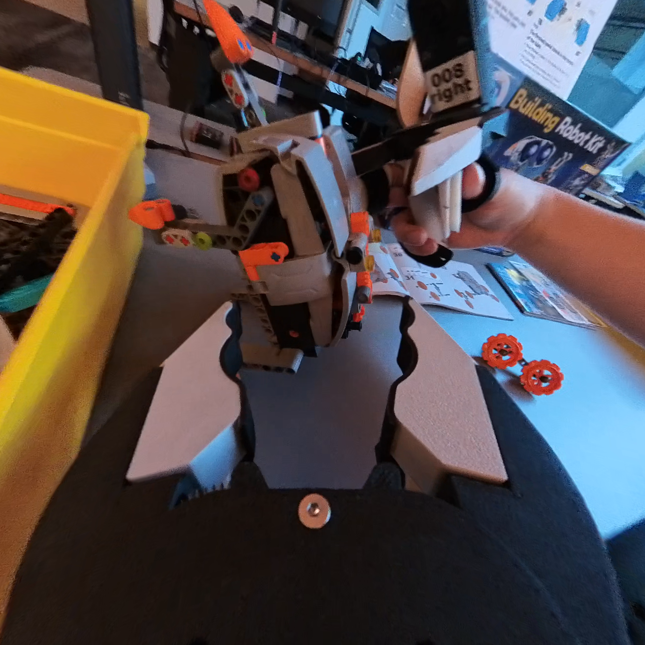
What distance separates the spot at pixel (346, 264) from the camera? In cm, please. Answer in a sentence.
From the viewpoint of this photo, the spot at pixel (346, 264) is 13.2 cm away.
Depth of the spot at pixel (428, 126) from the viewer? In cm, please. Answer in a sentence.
In this image, the depth of the spot at pixel (428, 126) is roughly 19.3 cm.
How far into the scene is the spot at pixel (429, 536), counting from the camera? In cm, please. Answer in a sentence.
From the lens, the spot at pixel (429, 536) is about 4.7 cm away.
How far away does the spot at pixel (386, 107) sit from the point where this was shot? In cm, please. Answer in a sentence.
The distance from the camera to the spot at pixel (386, 107) is 150.0 cm.
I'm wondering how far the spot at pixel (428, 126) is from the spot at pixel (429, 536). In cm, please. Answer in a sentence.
As the crow flies, the spot at pixel (429, 536) to the spot at pixel (428, 126) is 23.7 cm.
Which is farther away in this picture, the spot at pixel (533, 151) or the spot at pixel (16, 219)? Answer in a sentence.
Of the spot at pixel (533, 151) and the spot at pixel (16, 219), the camera is farther from the spot at pixel (533, 151).
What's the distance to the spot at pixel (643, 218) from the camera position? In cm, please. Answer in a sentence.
The camera sees the spot at pixel (643, 218) at a depth of 324.1 cm.
